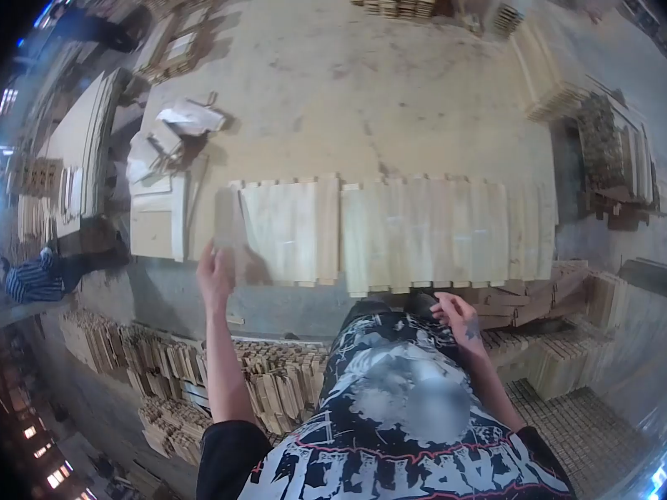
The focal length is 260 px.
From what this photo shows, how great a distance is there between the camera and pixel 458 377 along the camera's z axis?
0.304 meters

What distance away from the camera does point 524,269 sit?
1.559 feet

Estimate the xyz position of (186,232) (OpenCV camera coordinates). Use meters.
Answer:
(-0.398, -0.049, 0.611)

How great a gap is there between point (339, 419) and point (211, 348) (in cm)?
28.9

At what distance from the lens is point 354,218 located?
1.744 ft

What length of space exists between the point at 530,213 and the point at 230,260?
0.692 meters

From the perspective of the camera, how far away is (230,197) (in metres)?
0.557

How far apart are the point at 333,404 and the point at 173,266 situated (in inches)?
78.23

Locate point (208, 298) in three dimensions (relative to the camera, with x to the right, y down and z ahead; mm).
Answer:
(-247, 94, 454)

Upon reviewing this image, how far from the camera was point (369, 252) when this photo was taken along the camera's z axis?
53.1cm

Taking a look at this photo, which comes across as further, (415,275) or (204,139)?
(204,139)

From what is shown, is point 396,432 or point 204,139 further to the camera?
point 204,139

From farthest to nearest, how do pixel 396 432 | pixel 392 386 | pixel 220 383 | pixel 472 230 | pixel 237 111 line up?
pixel 237 111 > pixel 472 230 > pixel 220 383 > pixel 392 386 > pixel 396 432

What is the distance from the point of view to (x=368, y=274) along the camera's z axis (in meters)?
0.539

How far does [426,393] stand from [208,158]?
69.1cm

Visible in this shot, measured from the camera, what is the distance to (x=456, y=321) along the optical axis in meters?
0.449

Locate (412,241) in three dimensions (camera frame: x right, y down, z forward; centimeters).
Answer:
(16.3, -1.7, 51.3)

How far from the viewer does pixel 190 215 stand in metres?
0.606

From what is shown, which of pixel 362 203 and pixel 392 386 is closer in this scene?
pixel 392 386

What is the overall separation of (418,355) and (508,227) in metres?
0.363

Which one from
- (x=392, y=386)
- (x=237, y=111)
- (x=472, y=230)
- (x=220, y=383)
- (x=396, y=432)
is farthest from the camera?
(x=237, y=111)

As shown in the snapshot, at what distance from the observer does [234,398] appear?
0.371m

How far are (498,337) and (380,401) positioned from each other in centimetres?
112.9
